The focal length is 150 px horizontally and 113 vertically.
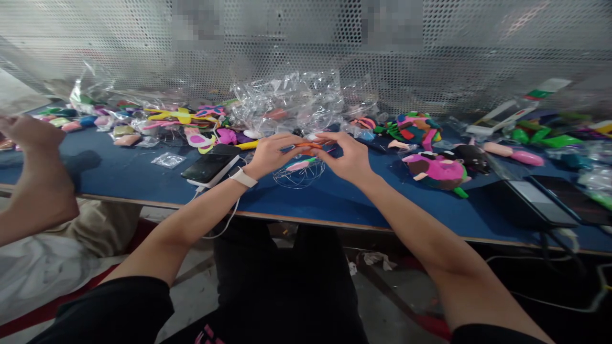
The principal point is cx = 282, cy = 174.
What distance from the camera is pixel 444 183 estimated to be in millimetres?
363

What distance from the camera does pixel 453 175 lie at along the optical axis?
1.169 ft

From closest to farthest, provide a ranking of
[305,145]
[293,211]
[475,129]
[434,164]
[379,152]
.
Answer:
1. [305,145]
2. [293,211]
3. [434,164]
4. [379,152]
5. [475,129]

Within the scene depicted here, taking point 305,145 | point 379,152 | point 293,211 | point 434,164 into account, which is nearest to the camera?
point 305,145

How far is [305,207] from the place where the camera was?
0.336 m

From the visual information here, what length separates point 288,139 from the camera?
0.273m

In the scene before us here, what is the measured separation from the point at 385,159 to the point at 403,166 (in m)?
0.054

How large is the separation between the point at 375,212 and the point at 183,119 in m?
0.632

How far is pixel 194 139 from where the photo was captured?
1.510 feet

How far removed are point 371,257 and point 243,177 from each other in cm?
115.8

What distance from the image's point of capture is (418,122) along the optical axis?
0.447 m

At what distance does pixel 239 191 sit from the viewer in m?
0.312

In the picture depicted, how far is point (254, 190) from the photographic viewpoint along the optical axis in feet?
1.207

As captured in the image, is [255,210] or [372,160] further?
[372,160]

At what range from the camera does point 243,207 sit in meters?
0.341

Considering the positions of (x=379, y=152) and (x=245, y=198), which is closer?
(x=245, y=198)

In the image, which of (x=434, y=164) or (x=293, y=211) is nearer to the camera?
(x=293, y=211)

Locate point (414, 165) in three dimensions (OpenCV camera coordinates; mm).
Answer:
(359, -31, 404)

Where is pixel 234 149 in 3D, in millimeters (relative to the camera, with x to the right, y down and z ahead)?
(-139, -93, 426)

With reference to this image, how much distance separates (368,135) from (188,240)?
595 millimetres

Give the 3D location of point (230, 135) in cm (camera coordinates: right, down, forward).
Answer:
(-17.2, -16.7, 49.1)

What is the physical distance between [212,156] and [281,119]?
1.035 feet

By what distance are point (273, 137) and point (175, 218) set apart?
27.1 centimetres
